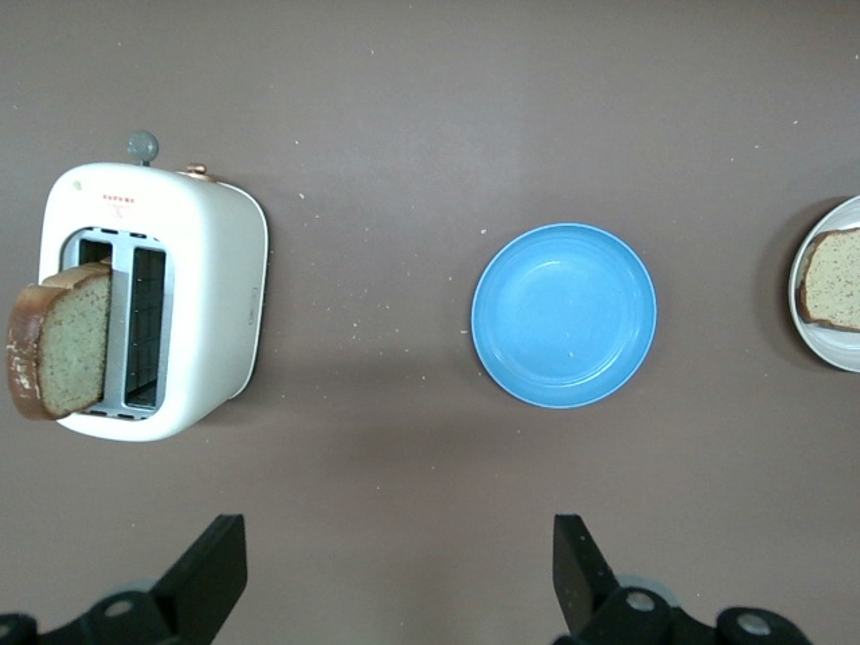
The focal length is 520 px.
Measured from the gripper's fingertips, which is farther: the blue plate at (566, 301) or the bread slice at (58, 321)?
Answer: blue plate
So the gripper's too far from the toaster — which way should it move in the image, up or down?
Answer: up
Name the horizontal direction in the image that the toaster should be moved to align with the gripper.
Answer: right
